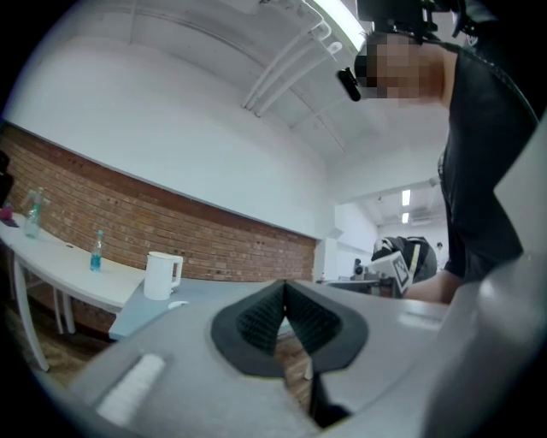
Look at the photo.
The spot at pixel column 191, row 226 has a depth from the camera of 0.977 m.
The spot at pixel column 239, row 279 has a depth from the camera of 1.187 m.
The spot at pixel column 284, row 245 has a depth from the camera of 1.630 m.
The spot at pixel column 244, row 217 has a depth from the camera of 1.316 m.
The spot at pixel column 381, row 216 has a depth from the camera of 4.443 m.
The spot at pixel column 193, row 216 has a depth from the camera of 1.001 m.
